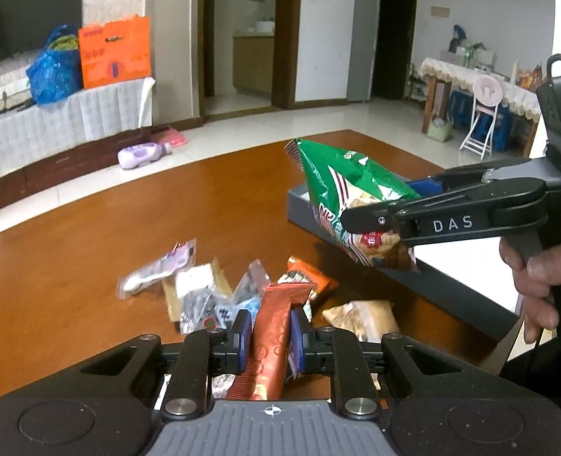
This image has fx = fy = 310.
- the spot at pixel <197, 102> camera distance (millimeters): 2197
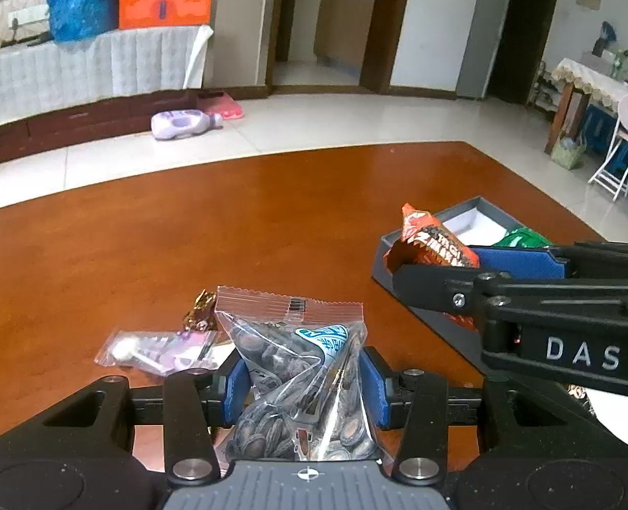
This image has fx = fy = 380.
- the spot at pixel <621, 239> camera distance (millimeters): 1568
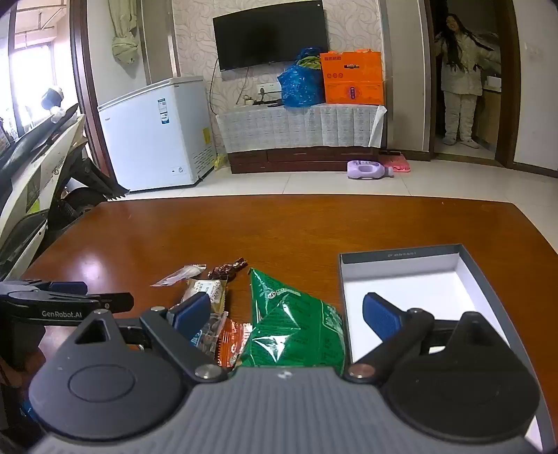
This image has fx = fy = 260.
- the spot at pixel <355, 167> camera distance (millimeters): 1674
